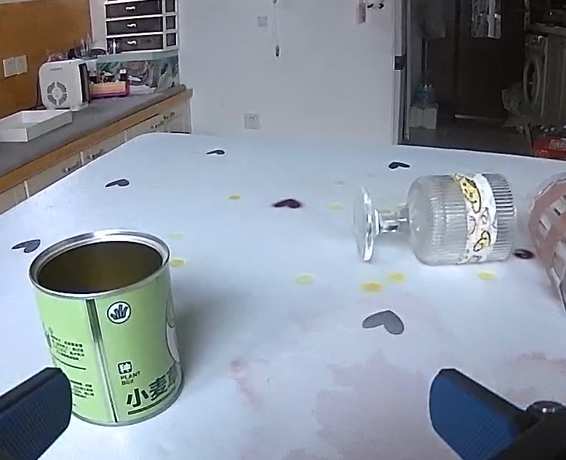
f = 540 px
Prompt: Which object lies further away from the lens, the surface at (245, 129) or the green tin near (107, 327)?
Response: the surface at (245, 129)

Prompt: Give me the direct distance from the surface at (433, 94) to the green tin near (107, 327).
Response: 13.6 feet

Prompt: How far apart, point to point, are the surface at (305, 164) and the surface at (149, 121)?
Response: 5.9 feet

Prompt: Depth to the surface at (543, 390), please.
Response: 0.9 feet

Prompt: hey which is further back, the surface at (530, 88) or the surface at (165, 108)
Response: the surface at (530, 88)

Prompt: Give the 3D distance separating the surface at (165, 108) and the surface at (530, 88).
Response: 8.8 feet

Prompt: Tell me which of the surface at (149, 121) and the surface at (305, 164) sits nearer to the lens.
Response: the surface at (305, 164)

